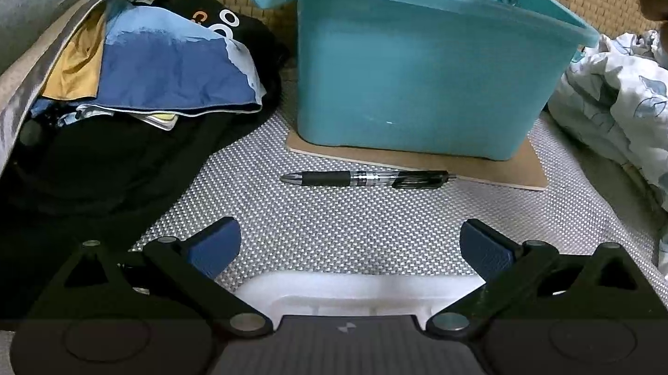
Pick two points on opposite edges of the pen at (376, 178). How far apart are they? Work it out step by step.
Actual size ≈ 14.3 cm
Edges: (281, 176), (450, 180)
Size in the image = √((450 − 281)² + (180 − 176)²) = 169 px
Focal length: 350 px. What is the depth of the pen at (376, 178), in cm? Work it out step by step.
Distance from the camera = focal length × actual size ÷ size in the image = 350 × 14.3 ÷ 169 = 29.6 cm
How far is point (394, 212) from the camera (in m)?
0.26
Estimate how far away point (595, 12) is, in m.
0.40
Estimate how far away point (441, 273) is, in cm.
22.0
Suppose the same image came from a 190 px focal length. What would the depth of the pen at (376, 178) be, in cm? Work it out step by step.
Distance from the camera = focal length × actual size ÷ size in the image = 190 × 14.3 ÷ 169 = 16.1 cm
